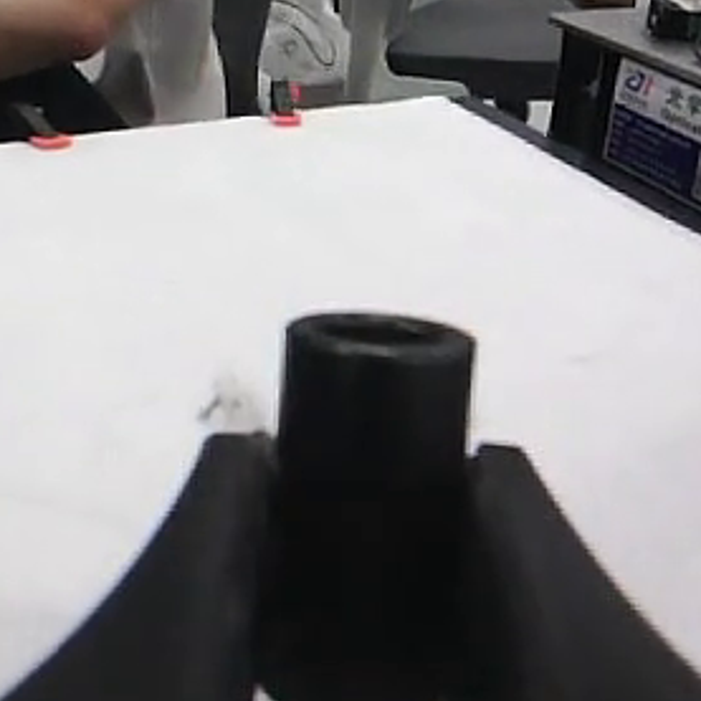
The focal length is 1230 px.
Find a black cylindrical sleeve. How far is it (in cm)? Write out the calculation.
Location: (375, 390)
Opposite edges: (270, 513), (464, 527)
Apparent span = √((464 − 270)² + (527 − 513)²) = 195 px
Physical span ≈ 1.6 cm
Depth = focal length × physical span / apparent span = 1230 × 1.6 / 195 = 10.1 cm
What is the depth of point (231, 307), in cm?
52.5
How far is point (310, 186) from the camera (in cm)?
66.3
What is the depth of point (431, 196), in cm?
65.8
